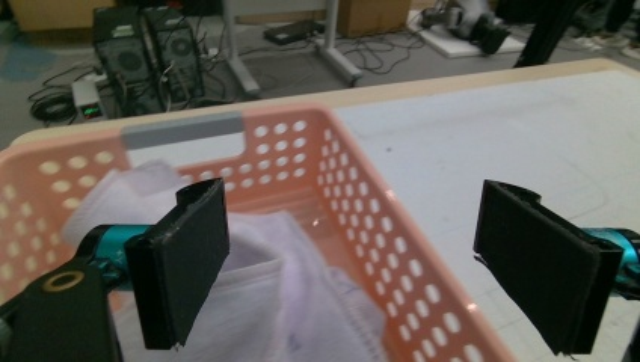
Nearer to camera: the spot at pixel x=355, y=47, or the basket near x=363, y=219?

Of the spot at pixel x=355, y=47 and the basket near x=363, y=219, nearest the camera position is the basket near x=363, y=219.

Can you estimate how far the spot at pixel x=272, y=52 is from the basket near x=363, y=219? I need it in feet. Roughly is fine.

The real-world distance between the basket near x=363, y=219 and the spot at pixel x=272, y=52 is approximately 7 feet.

camera to the spot at pixel x=479, y=59 distance pls
I need it in feet. Roughly is fine.

From the viewpoint of this photo, the spot at pixel x=479, y=59 is 7 feet away.

Which of the spot at pixel x=272, y=52 and the spot at pixel x=388, y=138 is at the greater distance from the camera?

Measured from the camera, the farther of the spot at pixel x=272, y=52 and the spot at pixel x=388, y=138 is the spot at pixel x=272, y=52.

For the spot at pixel x=254, y=195 and the spot at pixel x=278, y=41, whose distance to the camera is larger?

Checking the spot at pixel x=254, y=195 against the spot at pixel x=278, y=41, the farther from the camera turns out to be the spot at pixel x=278, y=41.

